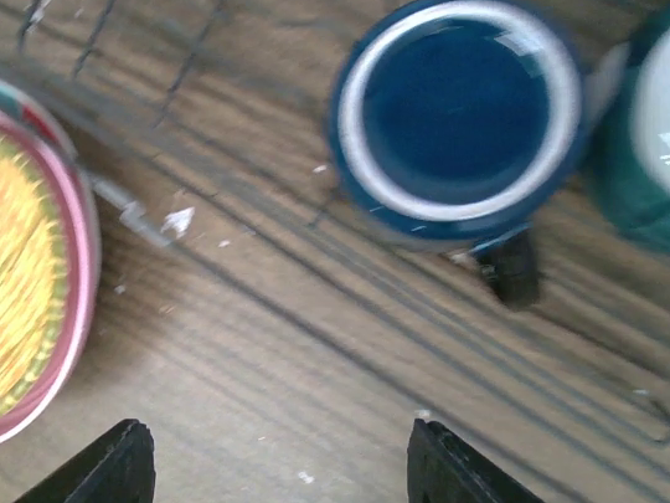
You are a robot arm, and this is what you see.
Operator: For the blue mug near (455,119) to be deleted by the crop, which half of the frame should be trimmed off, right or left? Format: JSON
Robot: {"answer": "right"}
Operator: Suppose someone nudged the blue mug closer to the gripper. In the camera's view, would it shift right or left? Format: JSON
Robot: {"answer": "left"}
